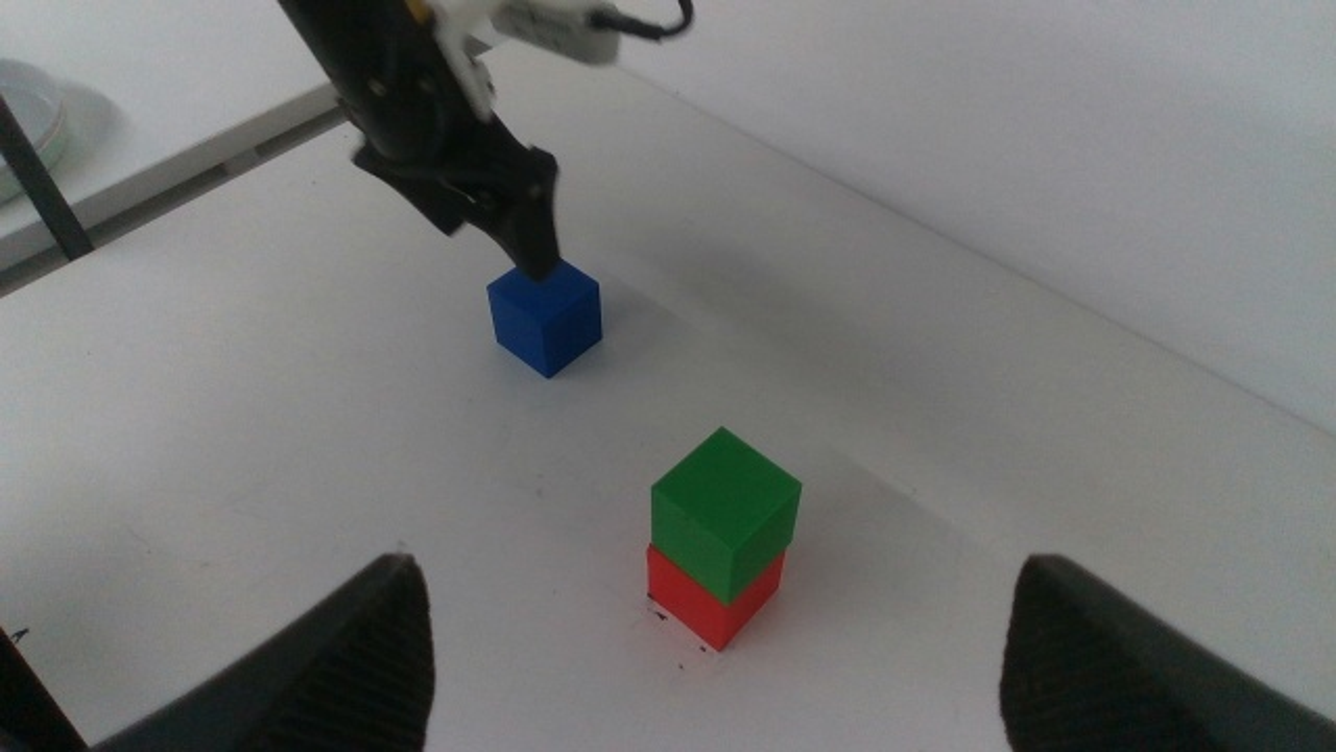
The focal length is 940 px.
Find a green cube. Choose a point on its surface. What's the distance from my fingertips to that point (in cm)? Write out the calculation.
Where the fingertips would meet: at (721, 625), depth ≈ 11.9 cm
Green cube: at (727, 504), depth ≈ 42.1 cm
Forward = object depth - fingertip depth = 42.1 - 11.9 = 30.2 cm
Right of the fingertips ≈ 2.0 cm
Down from the fingertips ≈ 2.7 cm
Total distance = sqrt(forward^2 + right^2 + down^2) = sqrt(30.2^2 + 2.0^2 + 2.7^2) = 30.4 cm
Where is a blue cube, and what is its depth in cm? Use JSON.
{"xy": [545, 316], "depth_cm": 56.0}
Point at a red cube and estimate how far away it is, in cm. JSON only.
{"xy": [706, 602], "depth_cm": 45.9}
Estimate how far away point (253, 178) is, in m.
0.71
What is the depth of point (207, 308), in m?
0.63
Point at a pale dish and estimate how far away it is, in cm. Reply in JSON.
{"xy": [38, 105], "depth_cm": 74.6}
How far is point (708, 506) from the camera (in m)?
0.42
